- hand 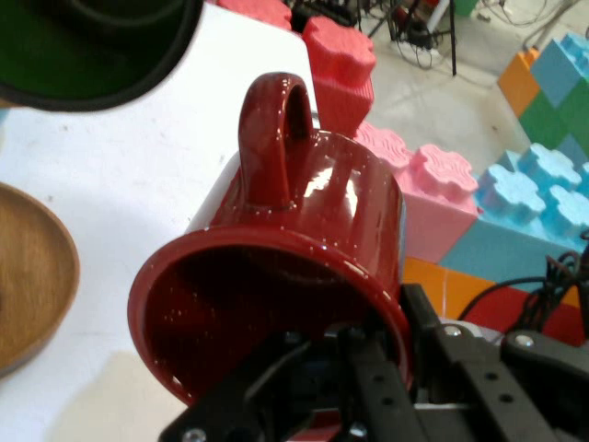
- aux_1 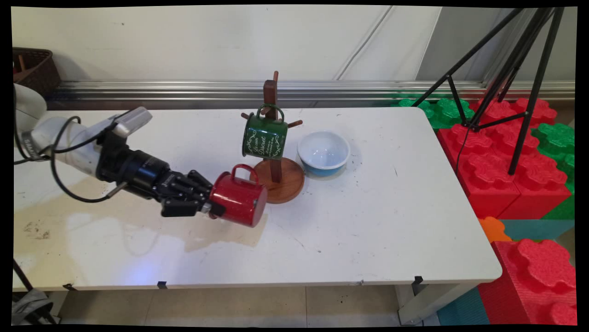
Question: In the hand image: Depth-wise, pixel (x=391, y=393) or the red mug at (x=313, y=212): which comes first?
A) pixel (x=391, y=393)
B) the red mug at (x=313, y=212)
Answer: A

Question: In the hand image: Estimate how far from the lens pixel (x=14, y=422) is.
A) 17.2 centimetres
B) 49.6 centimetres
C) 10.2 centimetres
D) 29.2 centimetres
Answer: D

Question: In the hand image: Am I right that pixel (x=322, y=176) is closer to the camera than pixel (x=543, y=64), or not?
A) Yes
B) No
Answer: A

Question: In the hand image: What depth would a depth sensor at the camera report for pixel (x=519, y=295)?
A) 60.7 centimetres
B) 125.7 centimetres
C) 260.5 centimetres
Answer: B

